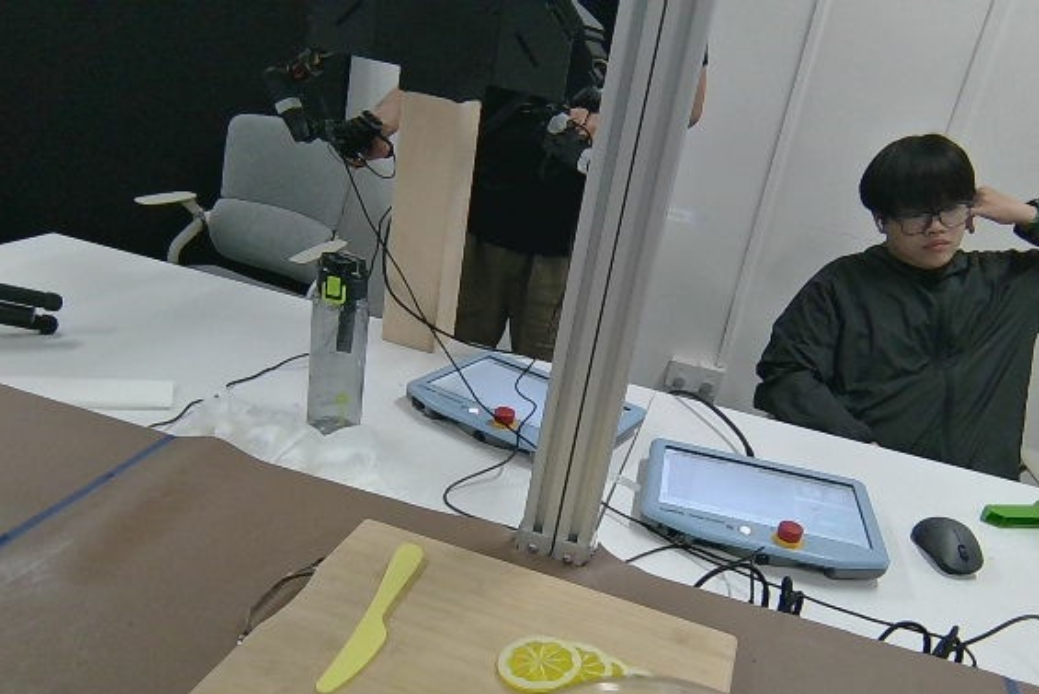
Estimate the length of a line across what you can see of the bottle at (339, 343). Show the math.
Actual size ~ 6.4 cm
Edge pixels: (312, 342), (365, 344)
Size in the image = sqrt((365 - 312)**2 + (344 - 342)**2) = 53 px
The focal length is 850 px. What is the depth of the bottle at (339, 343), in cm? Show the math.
Distance = focal length * actual size / size in the image = 850 * 6.4 / 53 = 102.6 cm
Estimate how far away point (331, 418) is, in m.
1.09
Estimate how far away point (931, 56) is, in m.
2.20
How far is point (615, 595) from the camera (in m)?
0.72
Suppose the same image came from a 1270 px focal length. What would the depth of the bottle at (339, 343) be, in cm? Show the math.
Distance = focal length * actual size / size in the image = 1270 * 6.4 / 53 = 153.4 cm
